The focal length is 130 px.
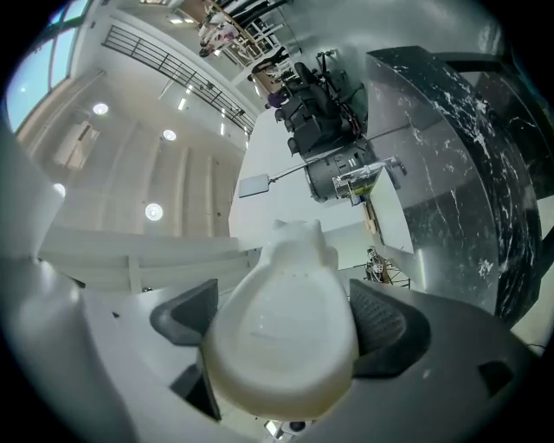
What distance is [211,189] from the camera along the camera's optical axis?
18.466 ft

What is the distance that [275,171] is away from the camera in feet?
8.75

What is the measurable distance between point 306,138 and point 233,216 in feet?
8.76

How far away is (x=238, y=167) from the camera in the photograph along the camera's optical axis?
6858 mm

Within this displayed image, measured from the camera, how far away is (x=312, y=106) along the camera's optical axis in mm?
1470

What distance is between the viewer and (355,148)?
1395 mm

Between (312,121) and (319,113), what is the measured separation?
213 mm

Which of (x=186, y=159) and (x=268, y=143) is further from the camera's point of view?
(x=186, y=159)

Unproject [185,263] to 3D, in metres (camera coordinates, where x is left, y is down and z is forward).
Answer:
(1.265, 0.622, 1.525)

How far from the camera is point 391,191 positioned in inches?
14.17

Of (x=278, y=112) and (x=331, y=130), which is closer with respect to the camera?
(x=331, y=130)

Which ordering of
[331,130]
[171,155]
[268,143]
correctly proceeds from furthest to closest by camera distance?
1. [171,155]
2. [268,143]
3. [331,130]

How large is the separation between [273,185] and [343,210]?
1.54 metres

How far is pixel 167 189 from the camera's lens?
399.8 cm

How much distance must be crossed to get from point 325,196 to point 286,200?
76.4cm

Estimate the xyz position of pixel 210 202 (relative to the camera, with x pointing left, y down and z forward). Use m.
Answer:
(2.992, -0.721, 5.430)

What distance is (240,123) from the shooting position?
17.373 ft

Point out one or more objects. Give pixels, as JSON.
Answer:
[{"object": "soap dish", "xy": [281, 333]}]
